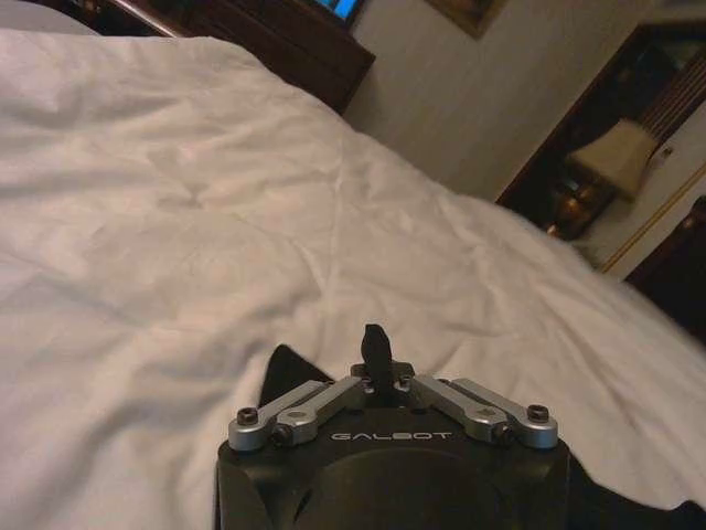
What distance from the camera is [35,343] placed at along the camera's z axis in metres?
0.245

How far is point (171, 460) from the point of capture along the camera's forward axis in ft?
0.805

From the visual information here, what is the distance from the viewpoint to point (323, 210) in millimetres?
654

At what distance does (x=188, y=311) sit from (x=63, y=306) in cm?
8.2

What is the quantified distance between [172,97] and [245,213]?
0.936ft

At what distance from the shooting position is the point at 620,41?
3258 mm

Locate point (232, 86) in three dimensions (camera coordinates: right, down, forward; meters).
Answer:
(-0.292, -0.437, 1.029)

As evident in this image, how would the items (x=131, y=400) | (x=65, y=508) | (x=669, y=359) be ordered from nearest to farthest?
(x=65, y=508) → (x=131, y=400) → (x=669, y=359)

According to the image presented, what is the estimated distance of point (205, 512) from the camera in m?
0.236

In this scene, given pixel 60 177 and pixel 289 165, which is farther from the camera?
pixel 289 165

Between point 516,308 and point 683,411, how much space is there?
30.3 centimetres

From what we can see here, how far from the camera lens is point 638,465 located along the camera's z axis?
1.890 ft

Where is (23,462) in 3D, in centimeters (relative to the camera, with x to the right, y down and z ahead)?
(-15.4, 8.9, 20.0)

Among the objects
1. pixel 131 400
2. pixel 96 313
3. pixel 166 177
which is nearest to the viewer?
pixel 131 400

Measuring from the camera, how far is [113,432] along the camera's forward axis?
0.234 meters

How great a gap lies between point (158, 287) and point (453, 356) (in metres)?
0.364

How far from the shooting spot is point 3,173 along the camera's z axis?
1.097 ft

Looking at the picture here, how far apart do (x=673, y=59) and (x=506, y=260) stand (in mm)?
2880

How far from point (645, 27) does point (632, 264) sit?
2005mm

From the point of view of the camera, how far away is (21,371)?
0.751ft

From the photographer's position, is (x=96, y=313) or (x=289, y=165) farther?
(x=289, y=165)

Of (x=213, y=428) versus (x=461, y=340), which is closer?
(x=213, y=428)

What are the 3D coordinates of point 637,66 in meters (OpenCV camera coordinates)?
(2.025, -1.466, 3.101)
